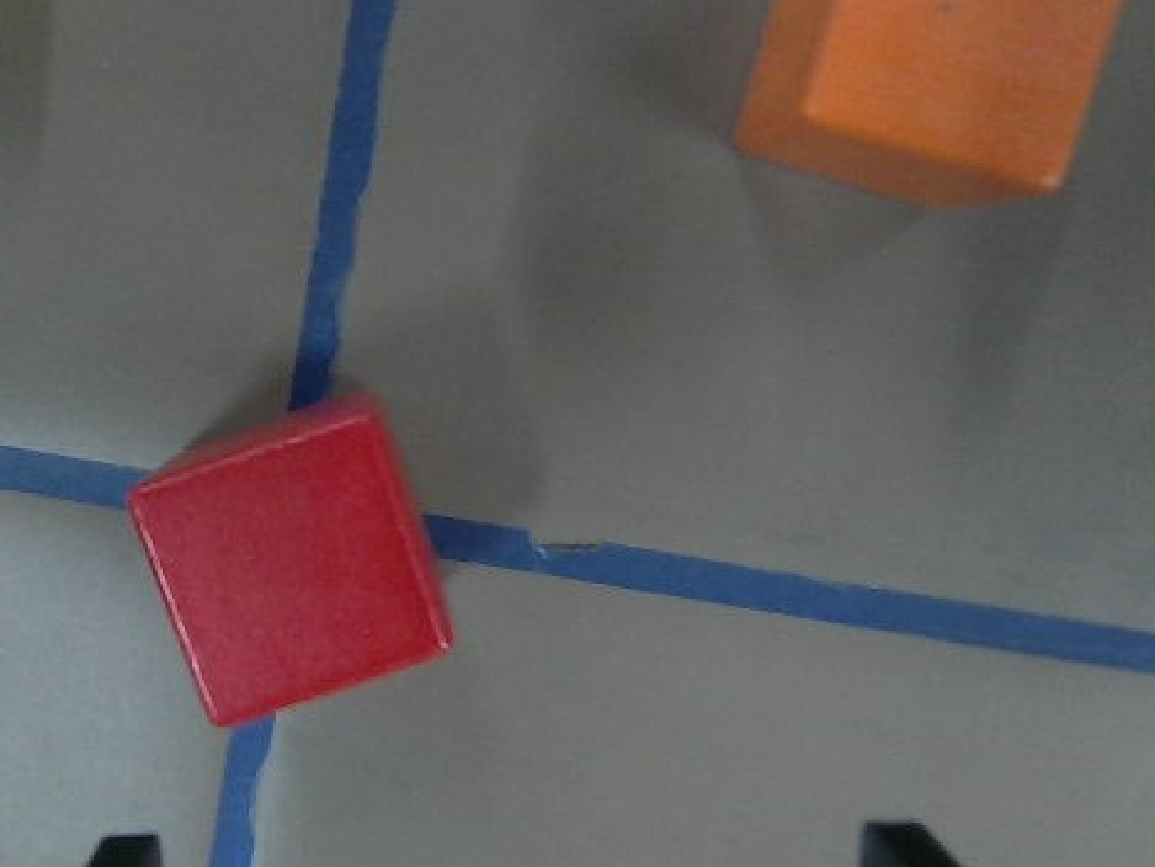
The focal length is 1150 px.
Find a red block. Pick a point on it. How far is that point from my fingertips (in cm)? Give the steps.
Where the fingertips would meet: at (502, 853), depth ≈ 16.0 cm
Red block: at (284, 540), depth ≈ 21.2 cm
Forward = object depth − fingertip depth = 21.2 − 16.0 = 5.2 cm
Right of the fingertips ≈ -3.7 cm
Down from the fingertips ≈ -3.9 cm
Straight-line distance = √(forward² + right² + down²) = √(5.2² + (-3.7)² + (-3.9)²) = 7.5 cm
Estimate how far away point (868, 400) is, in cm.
26.0
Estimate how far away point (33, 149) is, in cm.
25.1
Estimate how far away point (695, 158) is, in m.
0.253
